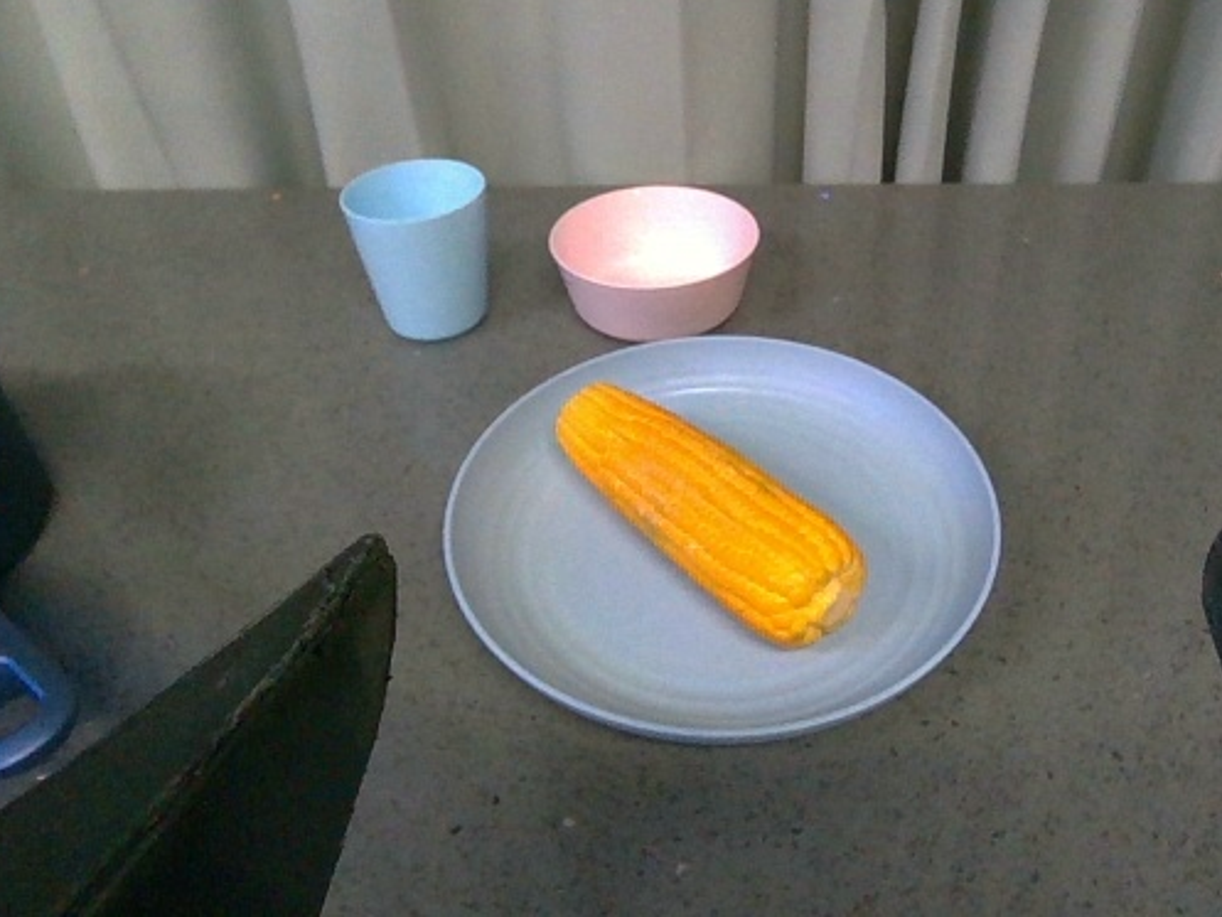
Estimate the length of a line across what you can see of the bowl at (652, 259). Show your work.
True span ≈ 10.7 cm
Edge pixels: (562, 272), (752, 251)
Span in pixels = √((752 − 562)² + (272 − 251)²) = 191 px
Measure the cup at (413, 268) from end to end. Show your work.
True span ≈ 10.1 cm
Edge pixels: (413, 161), (413, 338)
Span in pixels = 338 − 161 = 177 px
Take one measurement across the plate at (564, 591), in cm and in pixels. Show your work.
True span ≈ 21.4 cm
Edge pixels: (443, 539), (999, 539)
Span in pixels = 999 − 443 = 556 px
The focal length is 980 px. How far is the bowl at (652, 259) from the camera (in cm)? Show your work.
Depth = focal length × true span / span in pixels = 980 × 10.7 / 191 = 54.9 cm
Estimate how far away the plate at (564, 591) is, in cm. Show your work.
Depth = focal length × true span / span in pixels = 980 × 21.4 / 556 = 37.7 cm
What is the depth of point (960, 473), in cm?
41.6
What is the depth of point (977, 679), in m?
0.357
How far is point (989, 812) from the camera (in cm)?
31.5
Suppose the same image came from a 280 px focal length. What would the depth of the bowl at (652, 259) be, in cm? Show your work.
Depth = focal length × true span / span in pixels = 280 × 10.7 / 191 = 15.7 cm
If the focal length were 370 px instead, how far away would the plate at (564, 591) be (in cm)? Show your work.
Depth = focal length × true span / span in pixels = 370 × 21.4 / 556 = 14.2 cm
